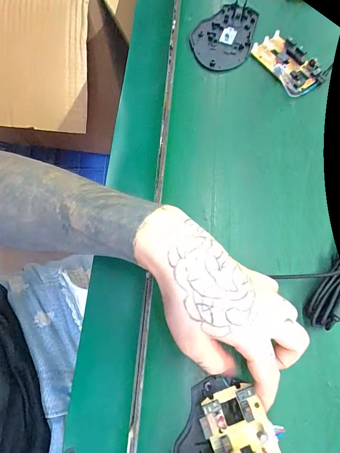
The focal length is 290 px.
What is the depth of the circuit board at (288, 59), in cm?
35.0
